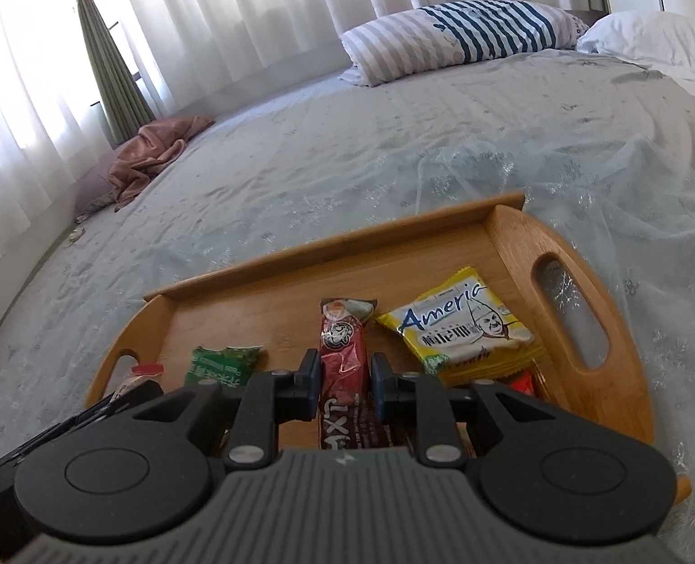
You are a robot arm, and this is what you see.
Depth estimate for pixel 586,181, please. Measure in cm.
roughly 22.0 cm
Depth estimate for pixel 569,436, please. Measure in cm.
roughly 5.4 cm
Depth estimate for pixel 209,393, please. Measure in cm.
roughly 8.1 cm
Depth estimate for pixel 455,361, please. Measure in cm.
roughly 15.3 cm
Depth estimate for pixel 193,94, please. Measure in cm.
roughly 131.5 cm
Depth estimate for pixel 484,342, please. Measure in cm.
roughly 16.0 cm
